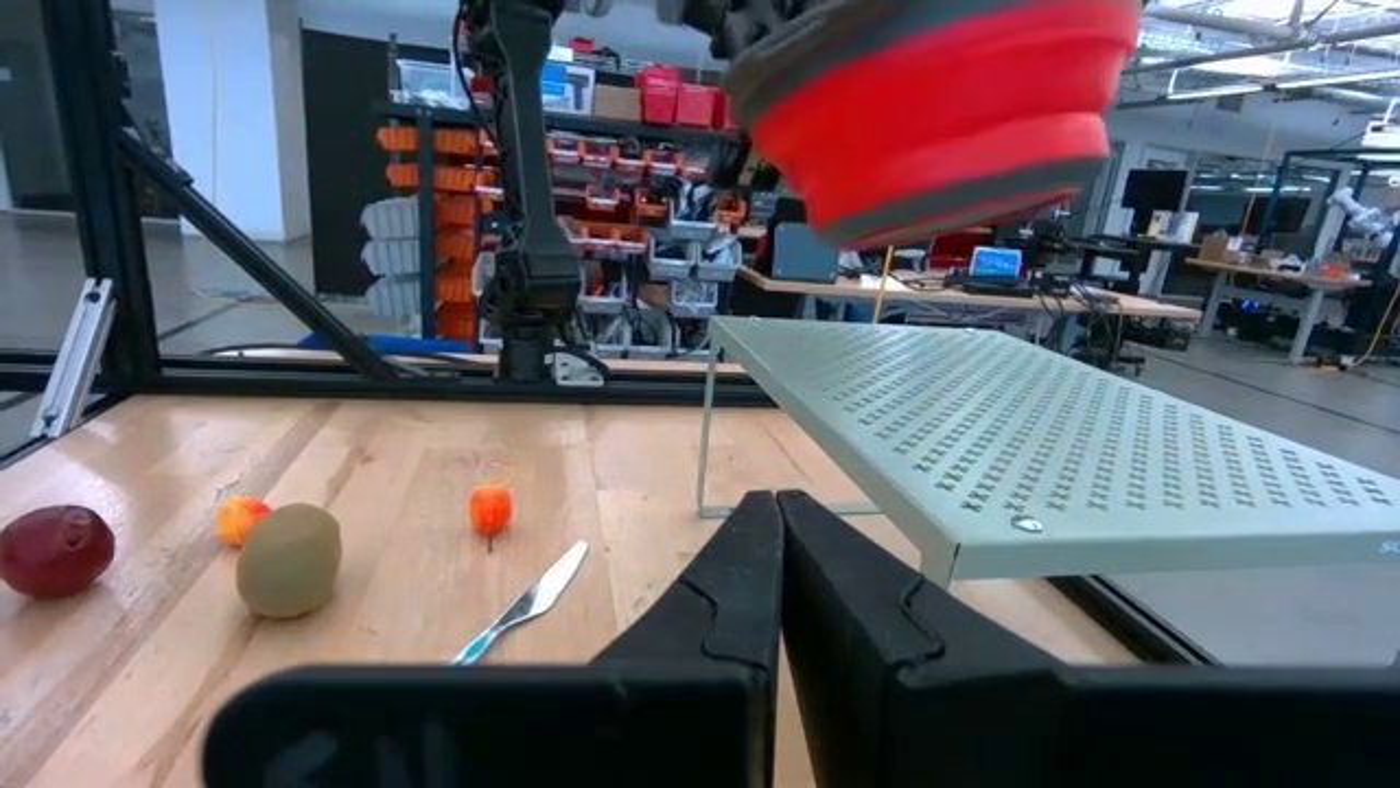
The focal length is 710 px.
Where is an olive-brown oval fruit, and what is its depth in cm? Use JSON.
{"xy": [289, 559], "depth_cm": 36.3}
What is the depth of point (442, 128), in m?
2.603
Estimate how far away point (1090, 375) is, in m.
0.429
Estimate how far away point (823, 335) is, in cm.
47.3
